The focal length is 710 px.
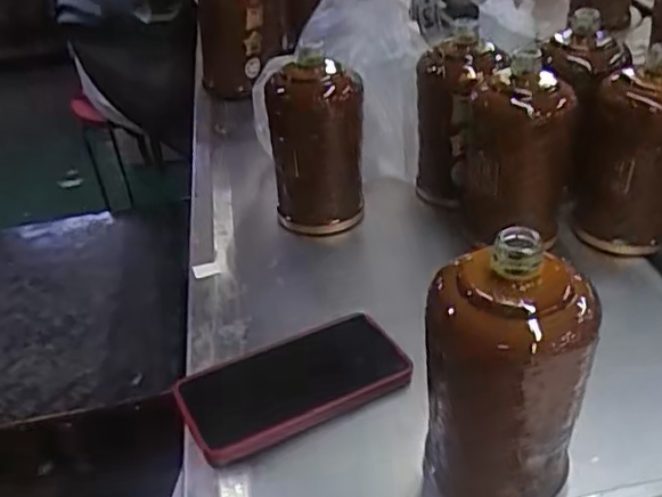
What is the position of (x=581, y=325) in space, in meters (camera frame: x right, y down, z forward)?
(0.131, 0.040, 0.371)

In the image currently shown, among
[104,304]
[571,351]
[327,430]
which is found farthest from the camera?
[104,304]

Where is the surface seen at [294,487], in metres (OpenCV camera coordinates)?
(-0.024, 0.159, 0.473)

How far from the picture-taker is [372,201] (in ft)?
2.62

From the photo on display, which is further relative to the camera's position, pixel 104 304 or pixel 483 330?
pixel 104 304

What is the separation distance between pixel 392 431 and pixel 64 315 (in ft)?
3.04

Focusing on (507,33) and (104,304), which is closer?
(507,33)

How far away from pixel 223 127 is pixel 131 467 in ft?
2.08

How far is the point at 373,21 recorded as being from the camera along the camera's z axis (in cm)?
76.6

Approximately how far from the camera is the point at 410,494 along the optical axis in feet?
1.57

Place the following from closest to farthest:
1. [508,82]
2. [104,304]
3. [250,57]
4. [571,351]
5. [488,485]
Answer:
1. [571,351]
2. [488,485]
3. [508,82]
4. [250,57]
5. [104,304]

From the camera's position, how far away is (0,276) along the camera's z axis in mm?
1427

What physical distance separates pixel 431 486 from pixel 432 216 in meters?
0.35

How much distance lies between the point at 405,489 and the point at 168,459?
2.676 ft

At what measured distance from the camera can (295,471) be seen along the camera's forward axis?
48.1 centimetres

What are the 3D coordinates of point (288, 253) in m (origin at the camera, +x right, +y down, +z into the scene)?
(-0.041, 0.005, 0.696)

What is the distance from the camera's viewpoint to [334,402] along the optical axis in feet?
1.67

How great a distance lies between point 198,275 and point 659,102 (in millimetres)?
436

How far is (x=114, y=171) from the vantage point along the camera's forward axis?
2.15 meters

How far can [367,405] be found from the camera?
51.6 cm

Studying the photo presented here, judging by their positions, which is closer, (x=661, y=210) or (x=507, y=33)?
(x=661, y=210)

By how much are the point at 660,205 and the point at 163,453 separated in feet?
2.91

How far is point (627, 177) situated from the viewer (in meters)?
0.63
